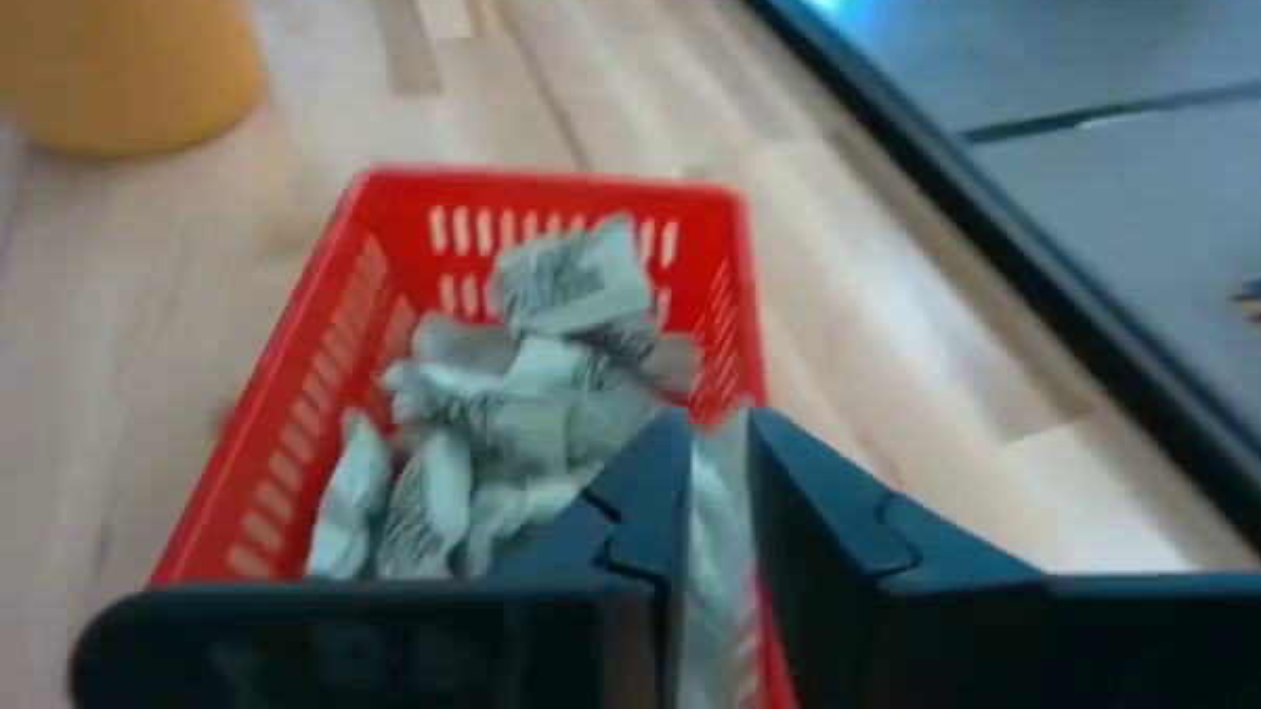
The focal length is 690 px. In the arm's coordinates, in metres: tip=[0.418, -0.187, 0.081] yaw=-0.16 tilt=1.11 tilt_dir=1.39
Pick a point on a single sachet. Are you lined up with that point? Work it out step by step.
Single sachet: pixel (716, 552)
Spot straight below the gripper: (712, 532)
Offset right in the picture ≈ 0.001 m
Offset up in the picture ≈ -0.004 m
Picture right, in the arm's axes = (cos(yaw), sin(yaw)) = (cos(-0.16), sin(-0.16)) = (0.987, -0.159)
Picture up, in the arm's axes = (-sin(yaw), cos(yaw)) = (0.159, 0.987)
Move = offset right × picture right + offset up × picture up = 0.001 × (0.987, -0.159) + (-0.004) × (0.159, 0.987) = (0.000, -0.004) m
Goal = tip + move = (0.418, -0.187) + (0.000, -0.004) = (0.418, -0.191) m
Distance to move = √(0.000² + (-0.004)²) = 0.004 m
Lined up (within 0.02 m)? 0.004 < 0.02, so yes
